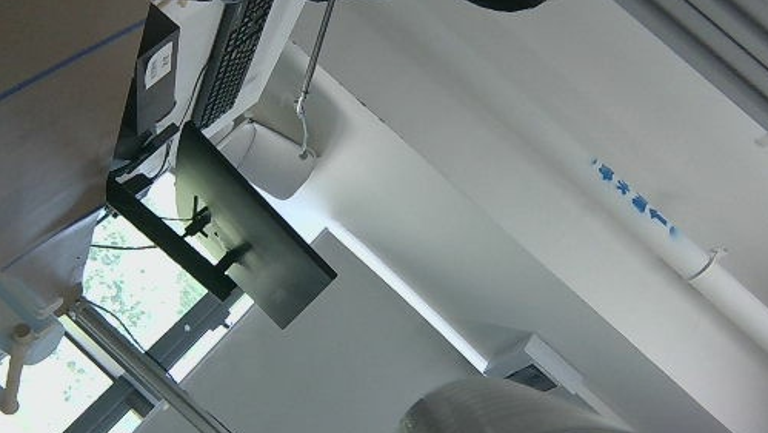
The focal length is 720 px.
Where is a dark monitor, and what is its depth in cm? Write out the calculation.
Position in the image: (253, 242)
Opposite edges: (175, 164), (308, 303)
Size in pixels = sqrt((308 - 175)^2 + (303 - 164)^2) = 192 px
Actual size ≈ 31.4 cm
Distance = focal length * actual size / size in pixels = 720 * 31.4 / 192 = 117.8 cm
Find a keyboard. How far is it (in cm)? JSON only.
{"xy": [242, 23], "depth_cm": 129.5}
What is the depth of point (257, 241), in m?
1.129
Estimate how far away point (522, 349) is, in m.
2.575
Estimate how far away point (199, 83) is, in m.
1.399
